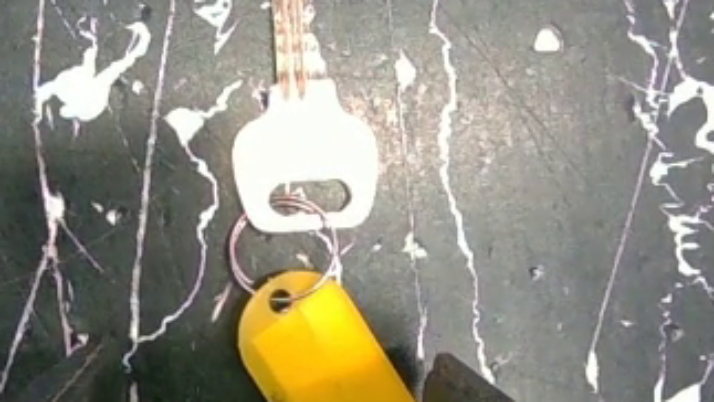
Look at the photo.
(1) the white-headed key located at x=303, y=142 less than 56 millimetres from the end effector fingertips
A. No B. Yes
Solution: B.
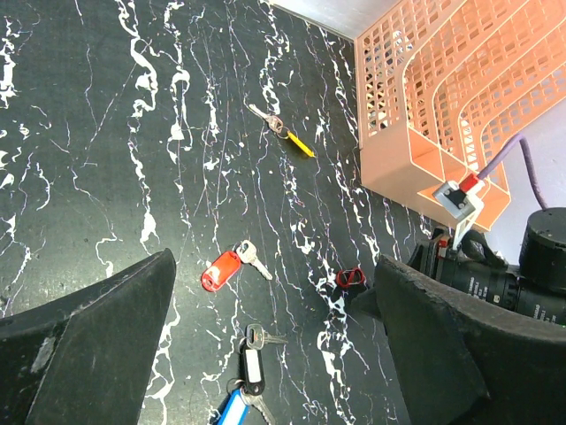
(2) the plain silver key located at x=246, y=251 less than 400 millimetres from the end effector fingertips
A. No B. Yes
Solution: B.
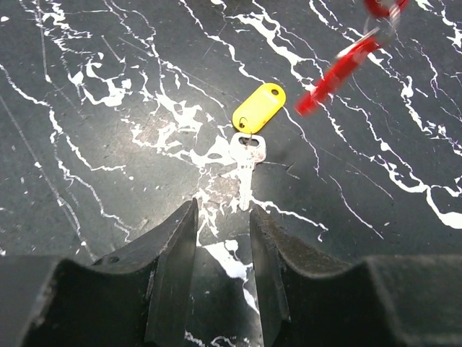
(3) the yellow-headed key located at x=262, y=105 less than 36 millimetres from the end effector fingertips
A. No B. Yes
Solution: A.
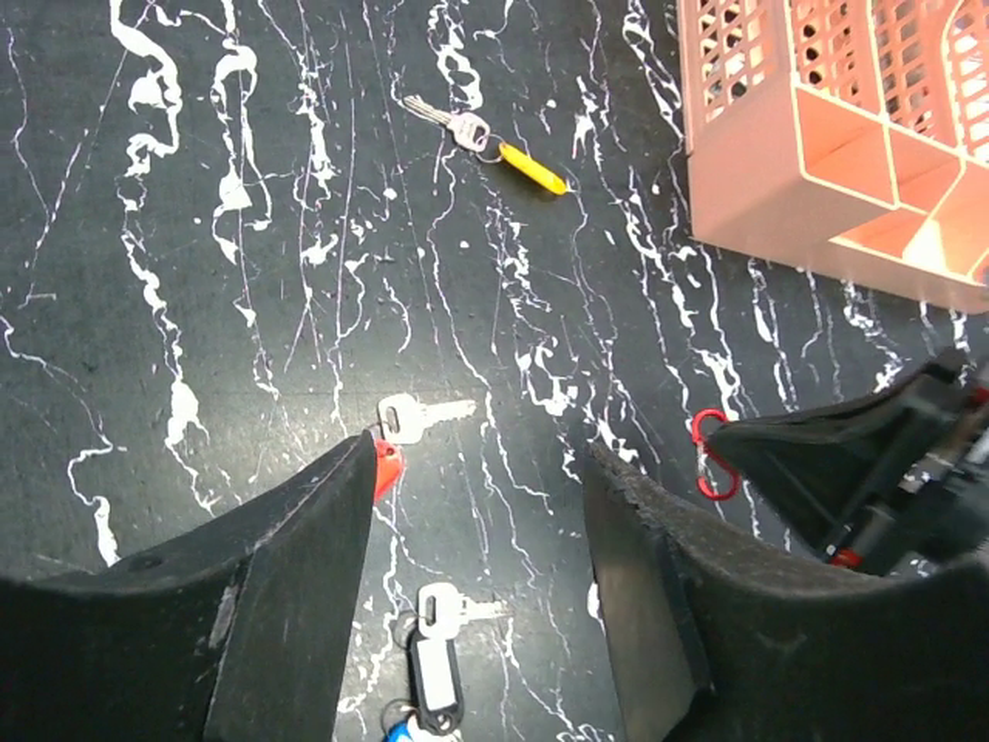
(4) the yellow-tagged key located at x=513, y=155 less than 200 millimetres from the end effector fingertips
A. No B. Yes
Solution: A.
